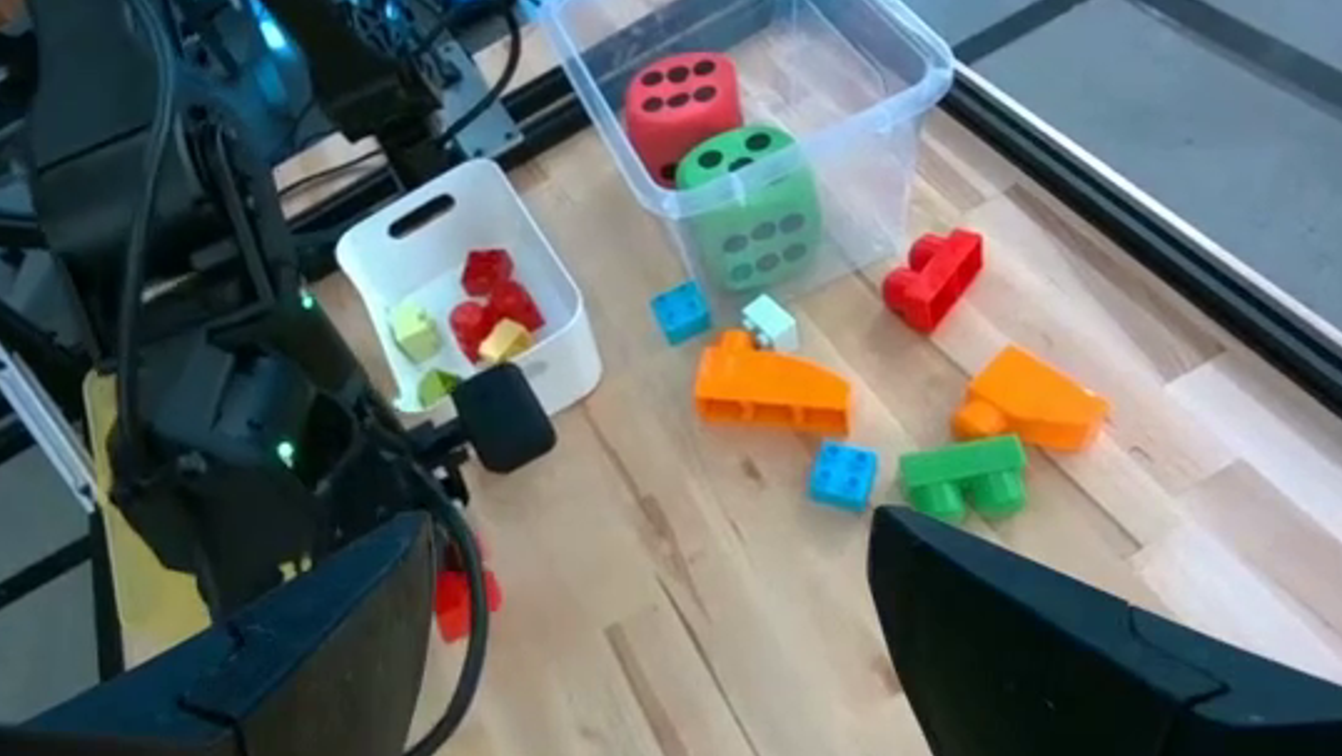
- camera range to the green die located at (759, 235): 19.0 inches.
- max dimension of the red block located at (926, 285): 2.7 inches.
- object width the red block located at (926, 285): 1.7 inches.
